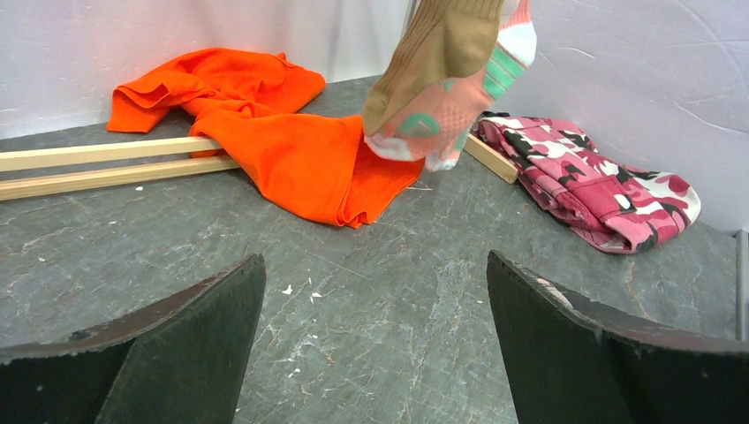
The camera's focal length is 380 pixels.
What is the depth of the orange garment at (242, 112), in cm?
48.0
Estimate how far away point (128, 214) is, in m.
0.36
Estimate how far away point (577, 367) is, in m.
0.08
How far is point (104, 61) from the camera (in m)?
0.47
